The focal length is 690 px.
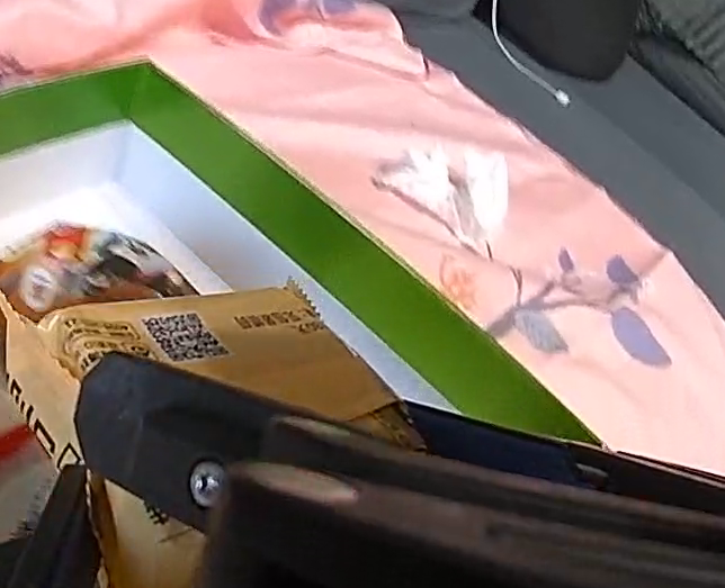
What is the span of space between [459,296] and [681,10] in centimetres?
113.7

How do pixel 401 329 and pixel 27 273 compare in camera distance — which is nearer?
pixel 27 273

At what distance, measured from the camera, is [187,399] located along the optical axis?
0.084m

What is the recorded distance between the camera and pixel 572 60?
931 millimetres

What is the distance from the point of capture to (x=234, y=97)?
0.439 meters

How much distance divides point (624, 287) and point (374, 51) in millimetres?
291

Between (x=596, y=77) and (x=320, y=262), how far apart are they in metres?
0.857

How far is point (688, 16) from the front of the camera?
1169 mm

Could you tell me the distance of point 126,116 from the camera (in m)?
0.297

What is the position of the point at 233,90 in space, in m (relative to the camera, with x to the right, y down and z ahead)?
(-0.083, -0.138, 0.447)

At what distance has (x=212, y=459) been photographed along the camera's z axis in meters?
0.079

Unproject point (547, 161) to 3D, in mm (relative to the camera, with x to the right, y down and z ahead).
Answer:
(163, -114, 581)

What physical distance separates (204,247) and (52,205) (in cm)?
7.3

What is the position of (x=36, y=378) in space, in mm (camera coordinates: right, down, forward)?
(-57, 15, 112)

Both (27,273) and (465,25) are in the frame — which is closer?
(27,273)

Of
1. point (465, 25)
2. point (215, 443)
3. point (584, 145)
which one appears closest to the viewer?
point (215, 443)

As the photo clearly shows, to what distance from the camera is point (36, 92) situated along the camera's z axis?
24.3cm

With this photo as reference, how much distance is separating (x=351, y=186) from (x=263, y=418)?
351 mm

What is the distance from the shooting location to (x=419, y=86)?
577mm

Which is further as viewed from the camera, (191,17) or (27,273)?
(191,17)

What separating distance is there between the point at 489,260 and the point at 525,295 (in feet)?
0.095

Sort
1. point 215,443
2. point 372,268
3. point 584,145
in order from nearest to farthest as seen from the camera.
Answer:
point 215,443
point 372,268
point 584,145

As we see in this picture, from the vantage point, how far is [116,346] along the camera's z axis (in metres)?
0.115
